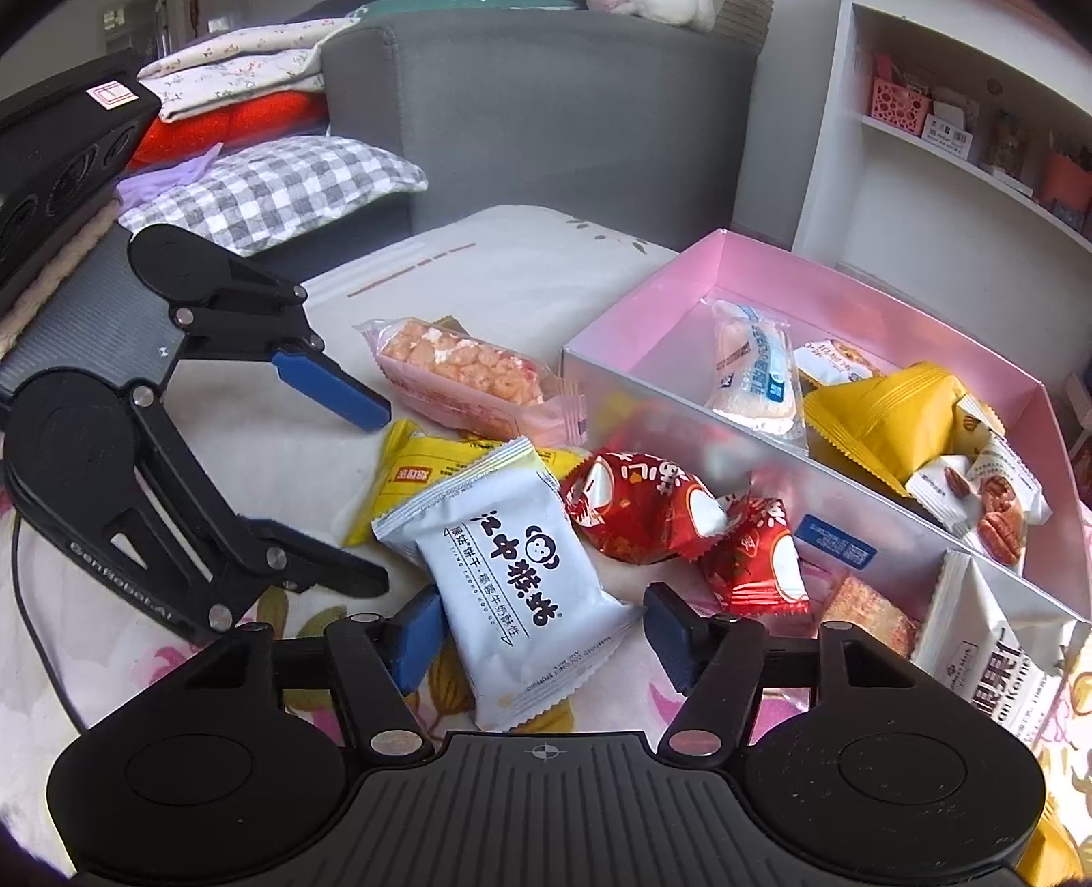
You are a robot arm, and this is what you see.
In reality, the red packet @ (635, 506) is 1.6 in wide.
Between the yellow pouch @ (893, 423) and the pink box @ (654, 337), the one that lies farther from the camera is the pink box.
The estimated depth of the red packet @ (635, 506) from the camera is 6.6 in.
